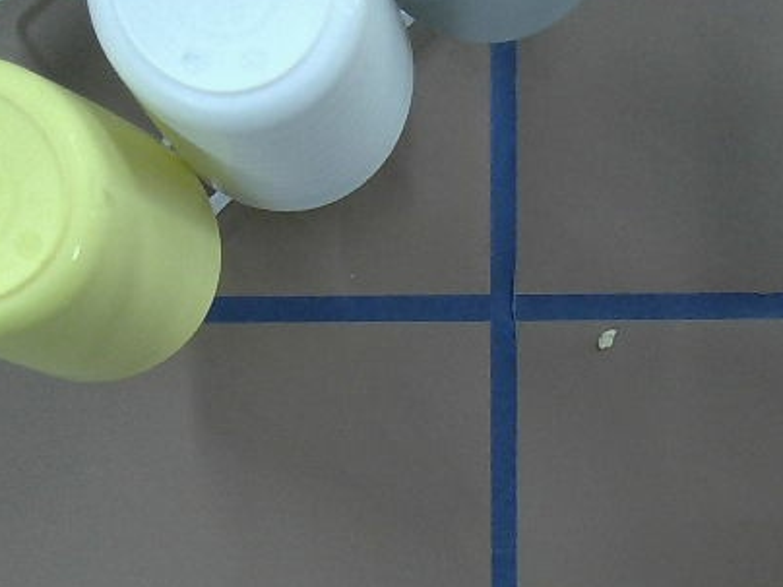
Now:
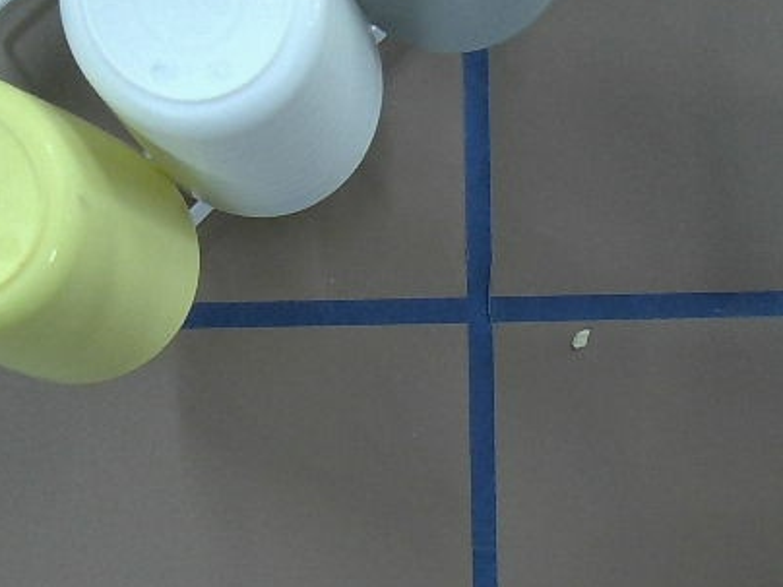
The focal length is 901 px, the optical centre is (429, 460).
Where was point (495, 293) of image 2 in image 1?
[519, 291]
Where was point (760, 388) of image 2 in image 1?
out of view
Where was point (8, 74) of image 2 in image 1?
[23, 58]
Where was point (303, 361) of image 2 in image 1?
[321, 357]
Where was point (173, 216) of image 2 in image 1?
[198, 211]
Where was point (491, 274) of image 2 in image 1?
[515, 271]
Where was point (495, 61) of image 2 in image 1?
[523, 52]
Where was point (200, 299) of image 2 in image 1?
[219, 294]
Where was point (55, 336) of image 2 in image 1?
[75, 335]
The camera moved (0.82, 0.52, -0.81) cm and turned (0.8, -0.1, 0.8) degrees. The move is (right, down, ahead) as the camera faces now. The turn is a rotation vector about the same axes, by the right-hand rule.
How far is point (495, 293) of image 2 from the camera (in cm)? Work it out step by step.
Match in image 1: (519, 291)
Lens distortion: small
Without the rotation = (519, 291) rotated by (-0.8, 0.1, -0.8) degrees = (518, 303)
Parallax in x = 518 - 495 = 23 px
Pixels from centre = 518 - 429 = 89 px
Depth = (focal length * move right - pixels from centre * move ahead) / parallax = (901 * 0.82 - 89 * (-0.81)) / 23 = (738.82 - (-72.09)) / 23 = 810.91 / 23 = 35.3 cm
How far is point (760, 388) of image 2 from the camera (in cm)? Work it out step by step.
Match in image 1: out of view, so can't triangulate
Depth ~ 35.2 cm
